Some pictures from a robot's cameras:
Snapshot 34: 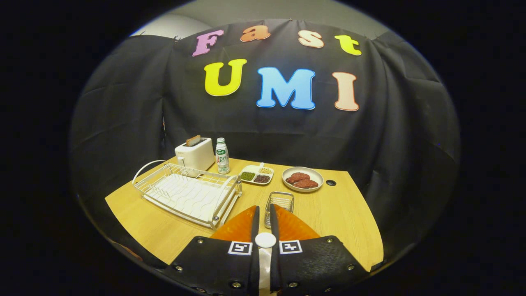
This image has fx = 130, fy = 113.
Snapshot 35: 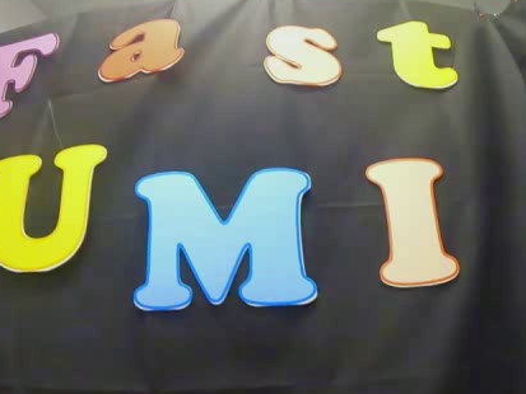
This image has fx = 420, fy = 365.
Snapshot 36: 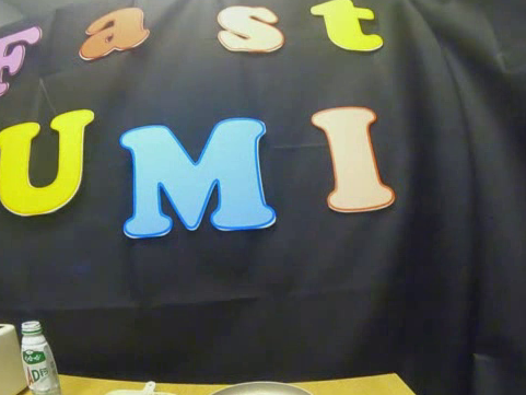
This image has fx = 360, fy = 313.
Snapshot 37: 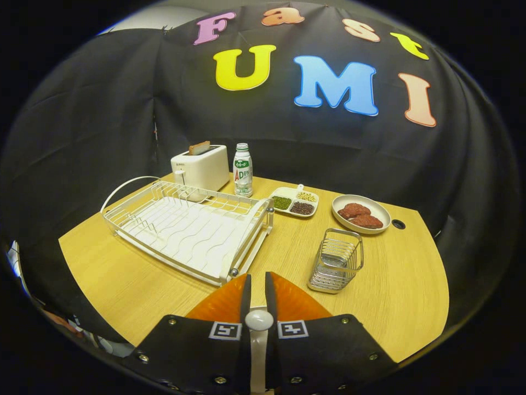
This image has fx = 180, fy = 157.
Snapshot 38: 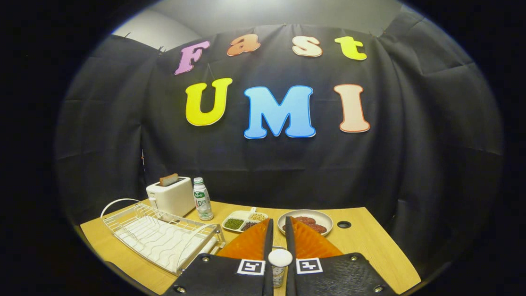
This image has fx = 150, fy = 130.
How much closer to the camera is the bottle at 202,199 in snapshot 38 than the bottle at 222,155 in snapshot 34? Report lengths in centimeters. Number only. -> 8.4
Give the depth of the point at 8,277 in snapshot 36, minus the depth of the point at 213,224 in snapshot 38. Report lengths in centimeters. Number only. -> 36.2
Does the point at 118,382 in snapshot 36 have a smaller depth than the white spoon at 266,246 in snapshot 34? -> no
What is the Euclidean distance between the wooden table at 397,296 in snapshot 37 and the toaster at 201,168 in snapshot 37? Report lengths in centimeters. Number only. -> 62.7
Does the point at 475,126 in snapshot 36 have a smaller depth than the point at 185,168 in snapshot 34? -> no
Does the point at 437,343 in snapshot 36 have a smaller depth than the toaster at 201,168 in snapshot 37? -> no
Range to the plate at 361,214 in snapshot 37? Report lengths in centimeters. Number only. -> 50.2
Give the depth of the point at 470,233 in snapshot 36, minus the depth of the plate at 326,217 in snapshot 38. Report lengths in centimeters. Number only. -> 27.9
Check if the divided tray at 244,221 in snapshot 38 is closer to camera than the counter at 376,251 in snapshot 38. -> no
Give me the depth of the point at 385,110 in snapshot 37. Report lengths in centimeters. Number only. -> 52.0
